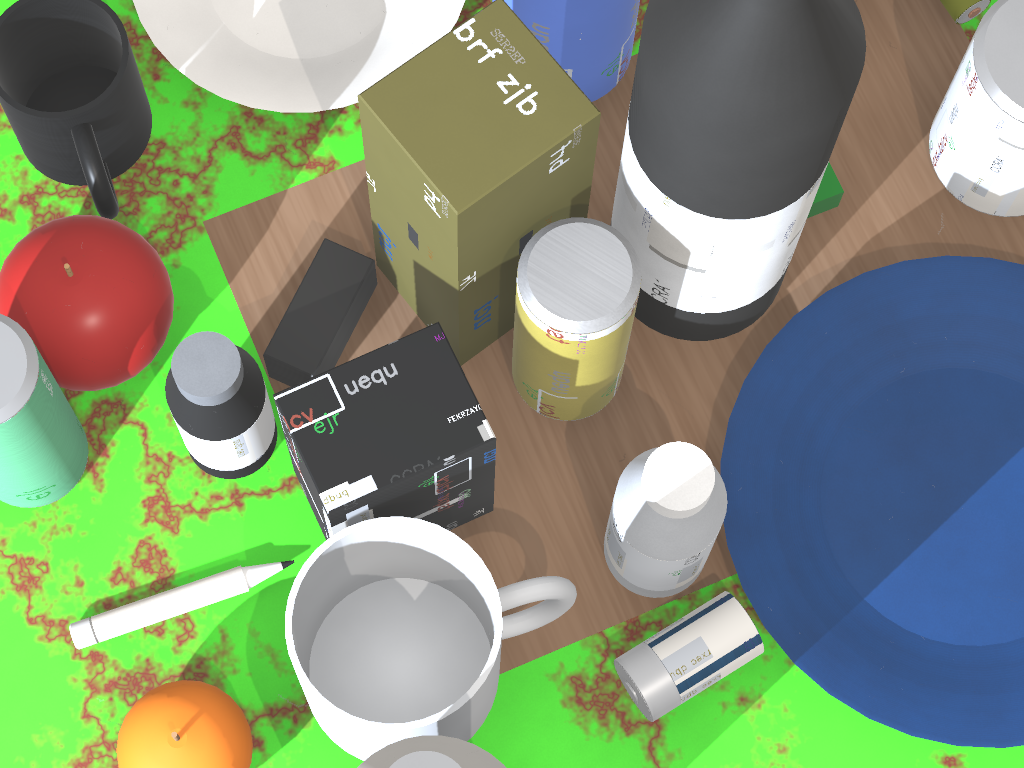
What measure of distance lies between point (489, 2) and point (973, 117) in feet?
0.846

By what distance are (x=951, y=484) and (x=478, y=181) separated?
11.93 inches

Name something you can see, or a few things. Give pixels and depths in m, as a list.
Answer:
- box (473, 170): 0.880 m
- mug (69, 75): 1.097 m

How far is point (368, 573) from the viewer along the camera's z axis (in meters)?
1.000

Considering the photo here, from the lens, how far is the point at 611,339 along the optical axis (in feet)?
3.106

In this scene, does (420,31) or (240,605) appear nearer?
(240,605)

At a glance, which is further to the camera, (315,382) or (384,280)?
(384,280)

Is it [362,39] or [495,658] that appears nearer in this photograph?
[495,658]

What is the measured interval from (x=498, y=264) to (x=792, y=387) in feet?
0.551

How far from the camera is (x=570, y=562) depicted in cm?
102.9

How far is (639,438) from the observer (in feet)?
3.438

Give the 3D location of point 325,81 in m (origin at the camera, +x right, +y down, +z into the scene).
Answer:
(-0.093, -0.151, 1.090)

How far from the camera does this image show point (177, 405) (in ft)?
3.161

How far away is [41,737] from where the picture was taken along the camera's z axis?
999 millimetres

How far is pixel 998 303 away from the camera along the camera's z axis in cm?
105.5

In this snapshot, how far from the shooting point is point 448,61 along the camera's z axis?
89.5cm

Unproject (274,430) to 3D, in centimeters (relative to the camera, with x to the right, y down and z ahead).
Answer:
(-11.2, 2.2, 103.2)
